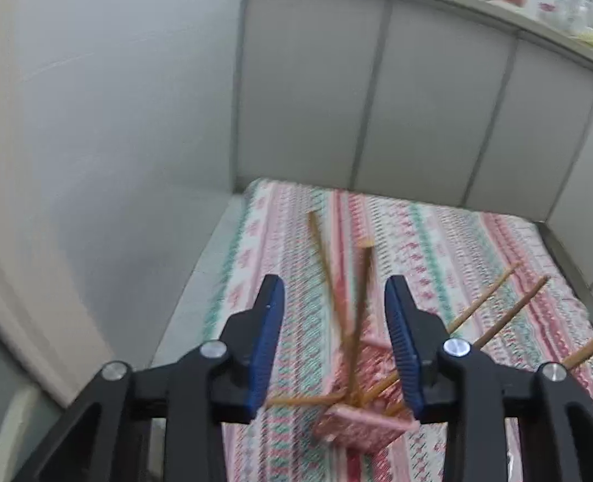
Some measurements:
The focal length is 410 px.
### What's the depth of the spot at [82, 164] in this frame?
347 mm

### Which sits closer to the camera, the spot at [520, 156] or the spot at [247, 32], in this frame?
the spot at [247, 32]

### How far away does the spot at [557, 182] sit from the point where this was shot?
997 mm

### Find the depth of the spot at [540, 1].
983 mm

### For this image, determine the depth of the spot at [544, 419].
49 mm

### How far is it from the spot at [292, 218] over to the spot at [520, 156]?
874 mm

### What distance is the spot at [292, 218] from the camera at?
553 mm

